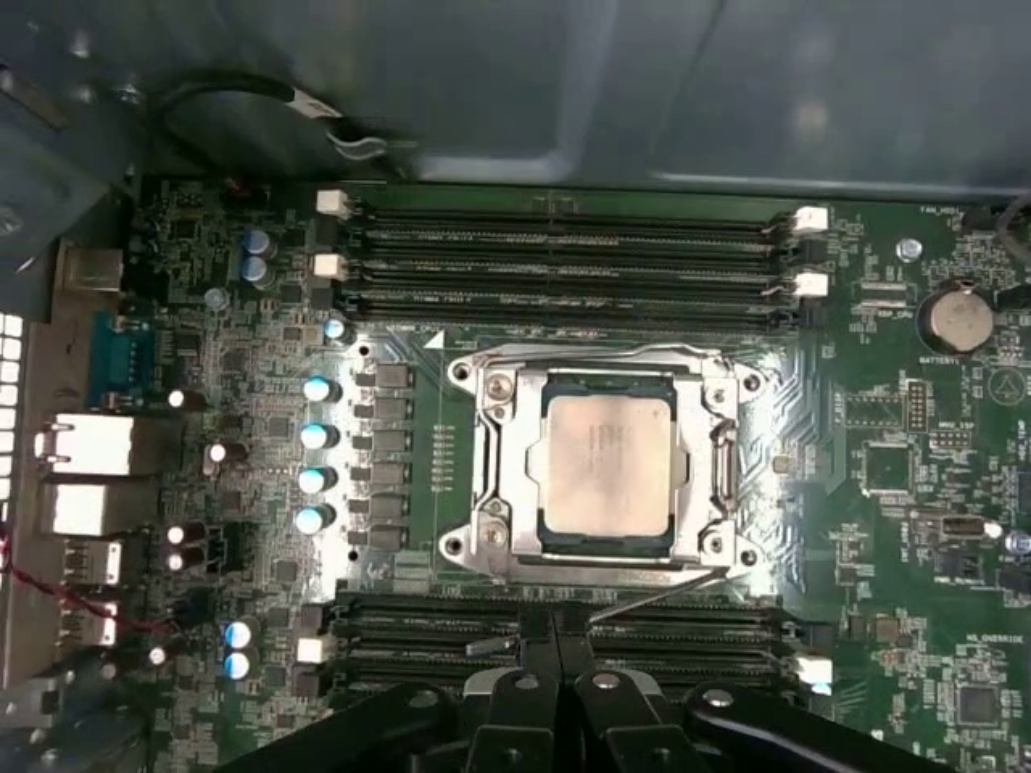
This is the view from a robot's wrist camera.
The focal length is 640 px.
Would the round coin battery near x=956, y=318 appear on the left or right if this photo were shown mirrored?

left

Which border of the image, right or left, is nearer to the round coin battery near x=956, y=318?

right

